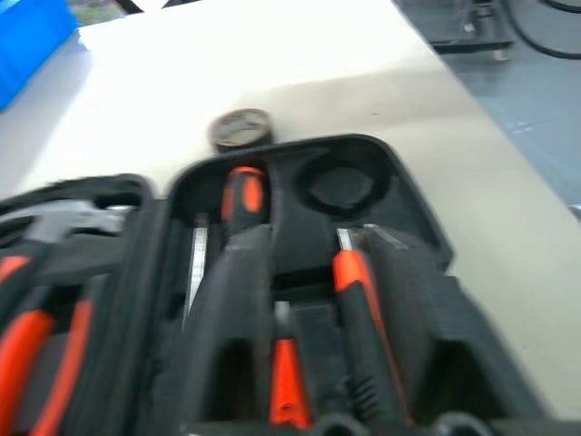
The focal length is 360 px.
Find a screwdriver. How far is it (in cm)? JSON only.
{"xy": [245, 208], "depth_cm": 19.9}
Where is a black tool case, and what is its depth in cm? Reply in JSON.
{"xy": [154, 350], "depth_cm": 15.3}
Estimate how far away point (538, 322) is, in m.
0.16
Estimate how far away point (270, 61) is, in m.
0.39
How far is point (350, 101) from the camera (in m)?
0.31
